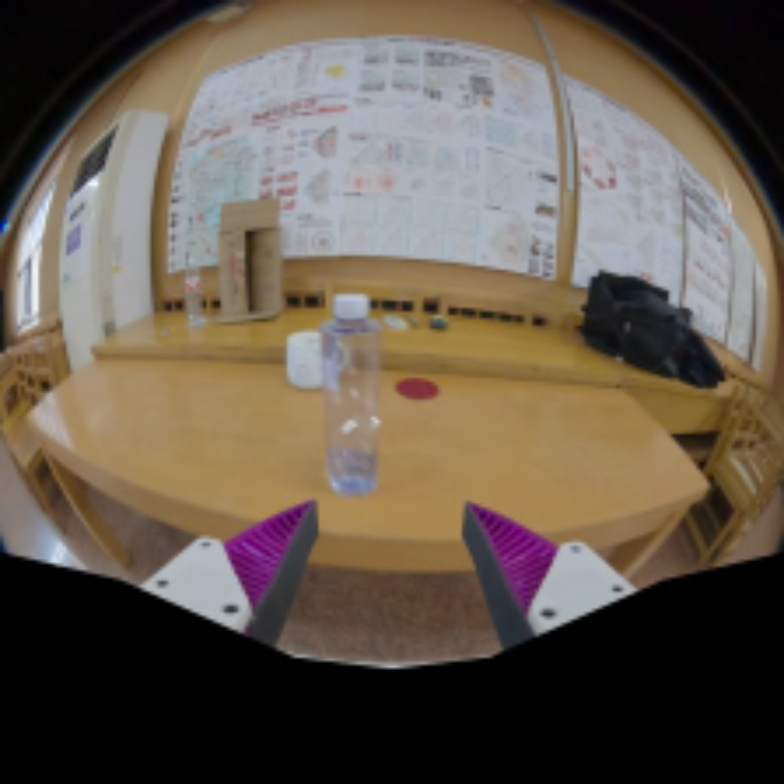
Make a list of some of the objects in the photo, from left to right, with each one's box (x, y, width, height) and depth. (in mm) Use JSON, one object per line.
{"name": "clear plastic bottle", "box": [186, 256, 20, 73], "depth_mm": 893}
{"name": "cardboard box", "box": [217, 200, 67, 122], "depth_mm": 854}
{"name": "white cup", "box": [287, 332, 35, 56], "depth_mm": 555}
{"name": "clear plastic bottle", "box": [322, 294, 60, 203], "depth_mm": 286}
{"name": "red round coaster", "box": [396, 378, 42, 21], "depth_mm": 644}

